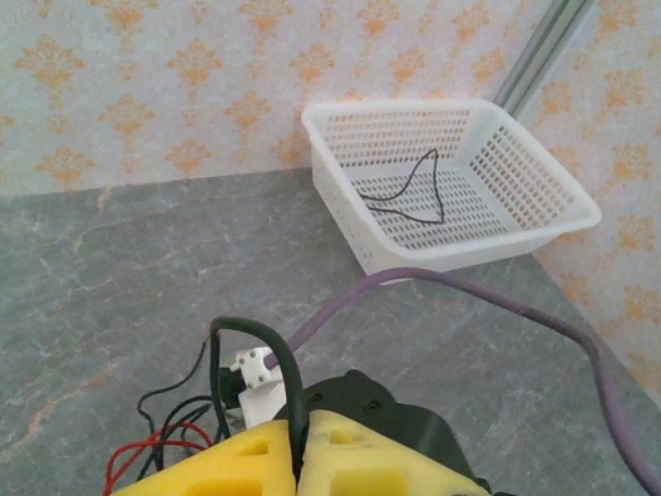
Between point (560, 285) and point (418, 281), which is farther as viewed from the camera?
point (560, 285)

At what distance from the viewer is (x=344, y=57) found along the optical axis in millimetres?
607

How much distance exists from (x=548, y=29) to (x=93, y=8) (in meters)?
0.580

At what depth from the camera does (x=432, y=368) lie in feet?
1.802

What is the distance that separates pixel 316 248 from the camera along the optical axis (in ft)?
2.030

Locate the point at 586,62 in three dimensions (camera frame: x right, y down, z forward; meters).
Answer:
(0.344, -0.250, 0.687)

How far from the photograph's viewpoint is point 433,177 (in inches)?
30.51

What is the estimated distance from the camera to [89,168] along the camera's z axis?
1.838ft

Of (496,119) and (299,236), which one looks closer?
(299,236)

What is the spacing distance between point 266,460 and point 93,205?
1.854 ft

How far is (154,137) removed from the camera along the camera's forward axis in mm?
570

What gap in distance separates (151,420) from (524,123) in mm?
677

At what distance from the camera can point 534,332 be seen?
0.629 m

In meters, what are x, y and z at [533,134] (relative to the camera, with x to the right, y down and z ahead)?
(0.309, -0.172, 0.773)

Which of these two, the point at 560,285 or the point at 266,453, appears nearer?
the point at 266,453

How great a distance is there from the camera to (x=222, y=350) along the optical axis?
0.489 metres

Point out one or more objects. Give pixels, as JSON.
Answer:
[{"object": "pinched black wire", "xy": [271, 339]}]

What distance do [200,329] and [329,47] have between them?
35.7cm
